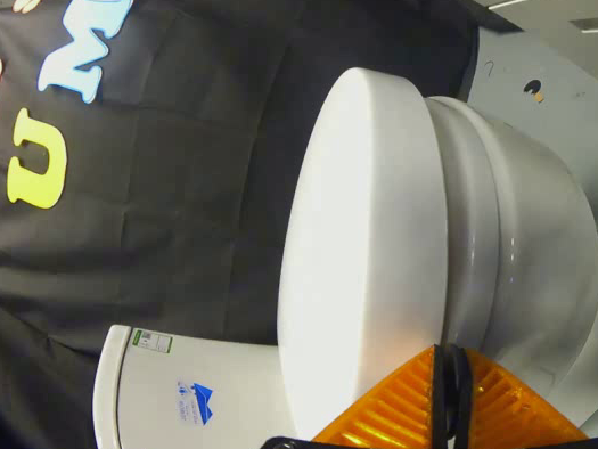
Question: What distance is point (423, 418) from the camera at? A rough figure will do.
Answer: 4 inches.

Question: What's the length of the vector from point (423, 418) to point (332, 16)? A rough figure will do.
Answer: 38 inches.

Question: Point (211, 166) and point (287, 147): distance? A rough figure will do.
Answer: 8 inches.

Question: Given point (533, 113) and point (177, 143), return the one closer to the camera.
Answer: Point (533, 113).

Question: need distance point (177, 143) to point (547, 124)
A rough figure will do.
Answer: 34 inches.

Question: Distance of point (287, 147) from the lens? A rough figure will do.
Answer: 37 inches.

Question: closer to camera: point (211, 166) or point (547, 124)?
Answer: Point (547, 124).

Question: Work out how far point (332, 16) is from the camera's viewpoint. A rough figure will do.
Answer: 32 inches.

